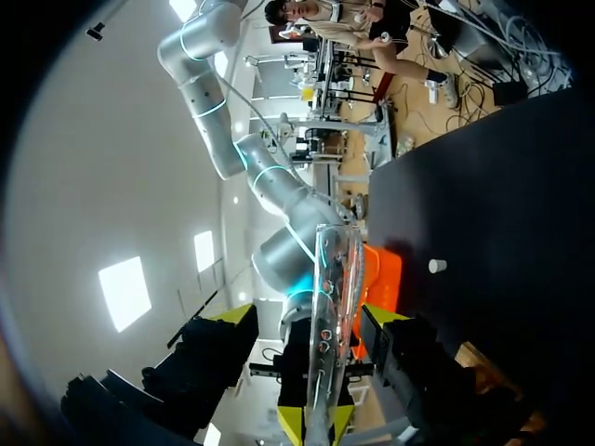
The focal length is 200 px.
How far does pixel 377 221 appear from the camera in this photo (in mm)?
575

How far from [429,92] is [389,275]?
5.177ft

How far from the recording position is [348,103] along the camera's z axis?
350.7cm

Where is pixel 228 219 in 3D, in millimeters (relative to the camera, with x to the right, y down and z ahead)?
(-1648, -271, 3879)

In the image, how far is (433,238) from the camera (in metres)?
0.297

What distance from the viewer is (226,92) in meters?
3.056

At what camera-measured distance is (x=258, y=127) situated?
4918 millimetres

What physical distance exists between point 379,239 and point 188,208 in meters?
2.747

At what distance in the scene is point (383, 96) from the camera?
73.96 inches

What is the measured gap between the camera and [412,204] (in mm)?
371

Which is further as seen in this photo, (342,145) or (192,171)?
(342,145)

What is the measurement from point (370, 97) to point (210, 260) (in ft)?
12.103

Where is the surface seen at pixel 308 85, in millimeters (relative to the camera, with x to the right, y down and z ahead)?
(14, -2946, 3160)

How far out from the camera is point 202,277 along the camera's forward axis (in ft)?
9.287

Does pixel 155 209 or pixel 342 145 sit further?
pixel 342 145

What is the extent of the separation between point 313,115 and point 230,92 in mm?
2293

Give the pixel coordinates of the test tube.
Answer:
(332, 317)
